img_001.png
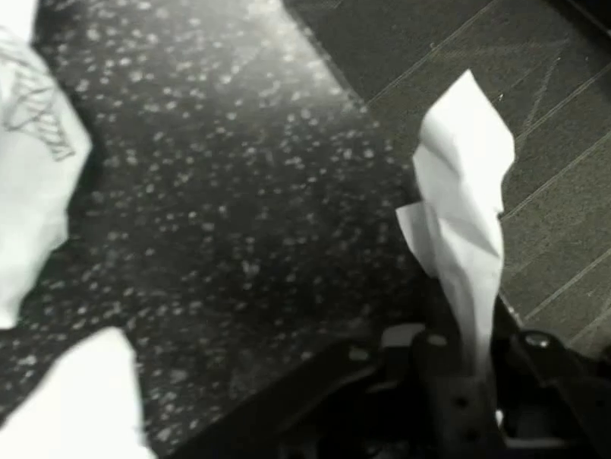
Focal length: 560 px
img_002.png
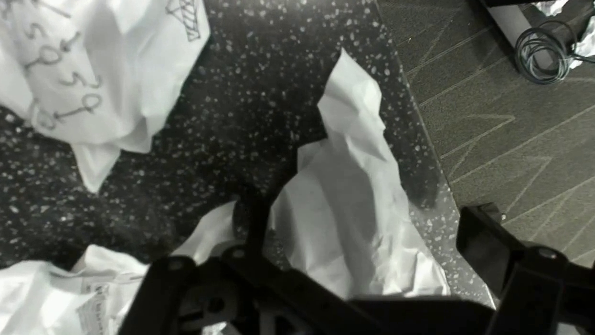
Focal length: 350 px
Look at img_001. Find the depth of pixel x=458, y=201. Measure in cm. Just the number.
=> 13.9
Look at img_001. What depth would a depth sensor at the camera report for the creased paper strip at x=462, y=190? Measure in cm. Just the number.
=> 13.7
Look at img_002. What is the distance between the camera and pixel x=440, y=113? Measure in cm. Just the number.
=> 110.1
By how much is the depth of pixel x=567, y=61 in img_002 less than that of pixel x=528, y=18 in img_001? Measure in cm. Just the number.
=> 24.8
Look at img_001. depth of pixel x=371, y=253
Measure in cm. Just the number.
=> 16.5
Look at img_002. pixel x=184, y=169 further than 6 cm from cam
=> Yes.
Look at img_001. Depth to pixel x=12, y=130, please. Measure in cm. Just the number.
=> 12.5
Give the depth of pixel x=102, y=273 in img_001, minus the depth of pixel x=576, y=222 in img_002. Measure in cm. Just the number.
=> -117.6
